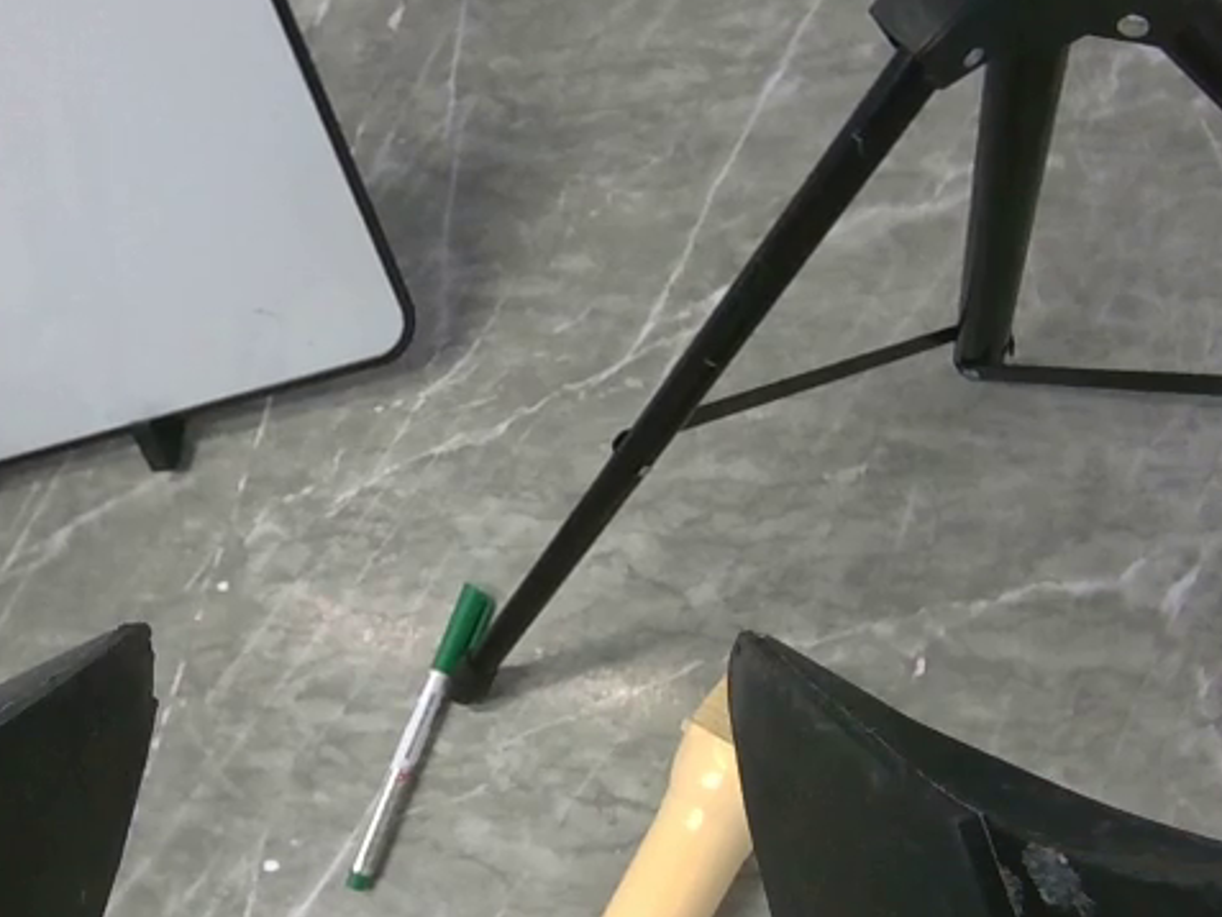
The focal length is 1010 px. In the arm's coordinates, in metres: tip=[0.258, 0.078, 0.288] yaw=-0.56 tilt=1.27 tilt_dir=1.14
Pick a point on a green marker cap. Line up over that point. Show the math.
Green marker cap: pixel (470, 621)
Going straight down, the gripper lands at: (747, 812)
Error right in the image ≈ -0.113 m
Error up in the image ≈ 0.086 m
Image right, in the arm's axes = (cos(yaw), sin(yaw)) = (cos(-0.56), sin(-0.56)) = (0.847, -0.531)
Image up, in the arm's axes = (-sin(yaw), cos(yaw)) = (0.531, 0.847)
Move = error right × image right + error up × image up = -0.113 × (0.847, -0.531) + 0.086 × (0.531, 0.847) = (-0.050, 0.133) m
Goal = tip + move = (0.258, 0.078) + (-0.050, 0.133) = (0.208, 0.211) m
Length of the move = √((-0.050)² + 0.133²) = 0.142 m
Lined up before moving (within 0.02 m)? 0.142 ≥ 0.02, so no
